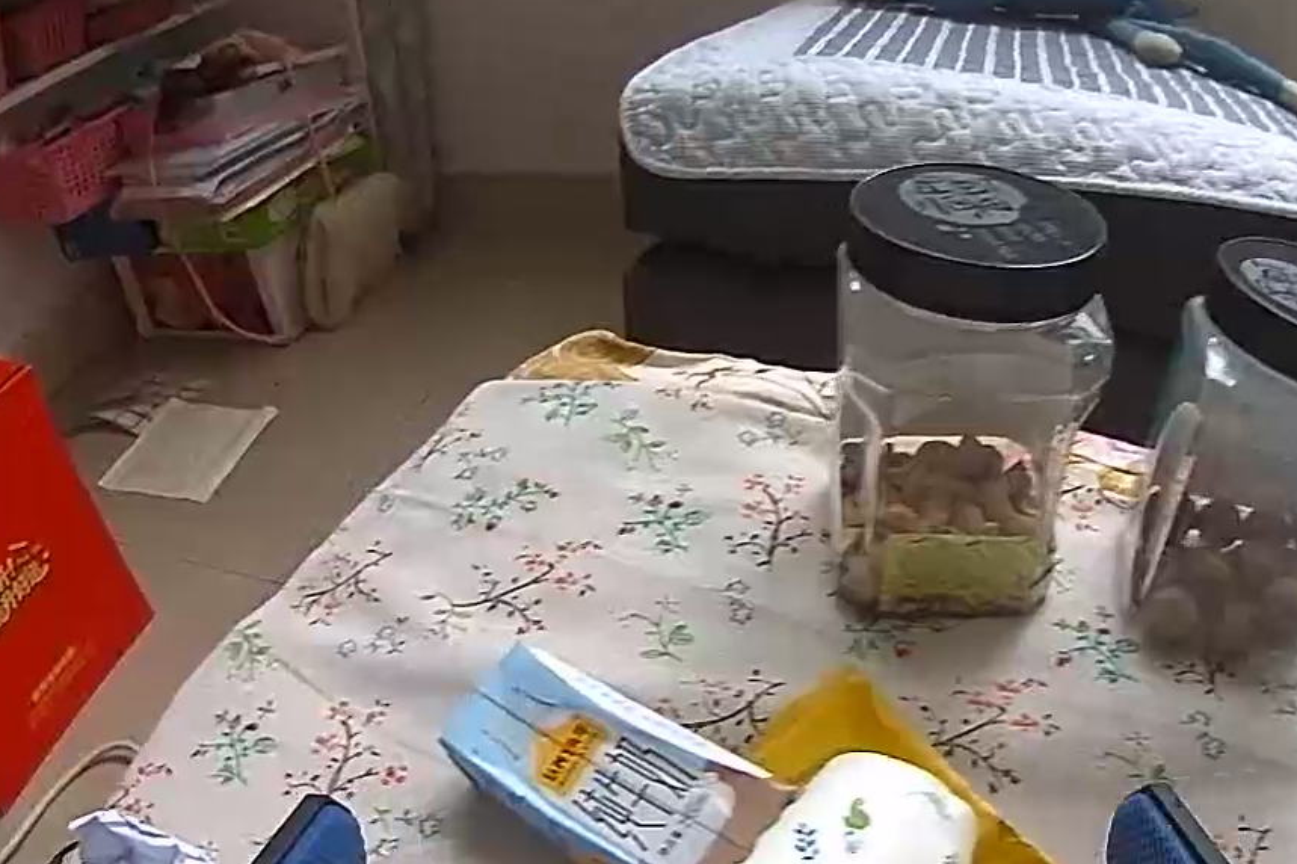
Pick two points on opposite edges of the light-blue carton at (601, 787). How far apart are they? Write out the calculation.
Real span ≈ 5.3 cm
Edges: (566, 850), (646, 708)
Span in pixels = √((646 − 566)² + (850 − 708)²) = 163 px
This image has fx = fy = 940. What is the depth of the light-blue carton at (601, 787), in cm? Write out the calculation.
Depth = focal length × real span ÷ span in pixels = 940 × 5.3 ÷ 163 = 30.6 cm
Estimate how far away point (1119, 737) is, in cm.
33.0
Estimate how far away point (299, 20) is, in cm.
103.8
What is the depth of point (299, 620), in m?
0.40
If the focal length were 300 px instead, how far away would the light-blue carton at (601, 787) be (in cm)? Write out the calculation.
Depth = focal length × real span ÷ span in pixels = 300 × 5.3 ÷ 163 = 9.8 cm
